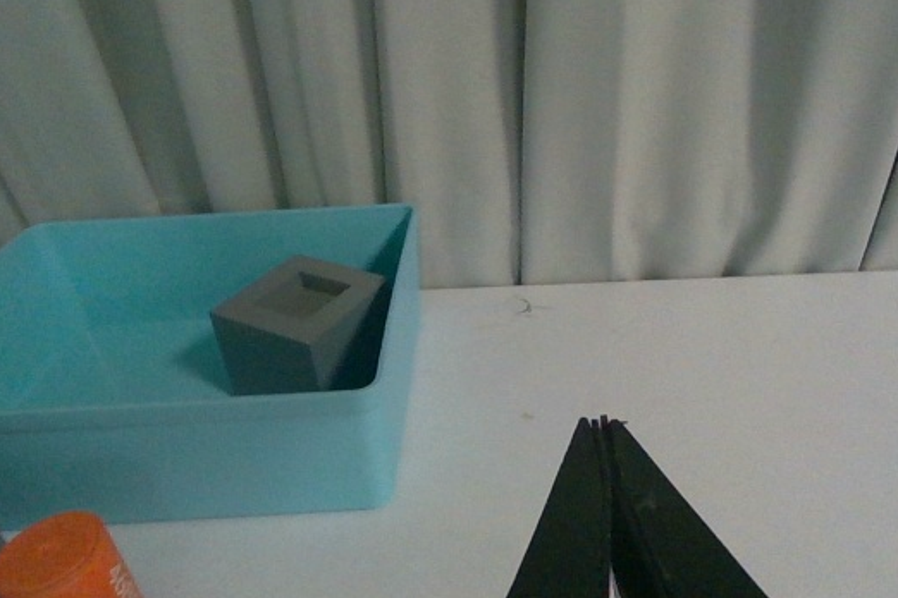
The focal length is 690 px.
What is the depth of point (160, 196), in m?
0.60
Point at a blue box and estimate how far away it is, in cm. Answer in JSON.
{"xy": [86, 310], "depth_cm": 59.9}
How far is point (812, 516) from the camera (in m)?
0.42
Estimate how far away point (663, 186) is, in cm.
59.9
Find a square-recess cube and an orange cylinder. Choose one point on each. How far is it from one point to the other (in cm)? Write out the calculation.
Square-recess cube: pixel (288, 330), depth ≈ 44.8 cm
Orange cylinder: pixel (62, 581), depth ≈ 29.9 cm
Gap across the image ≈ 11.2 cm
Depth gap = 44.8 − 29.9 = 14.9 cm
Total distance = √(gap across the image² + depth gap²) = √(11.2² + 14.9²) = 18.6 cm
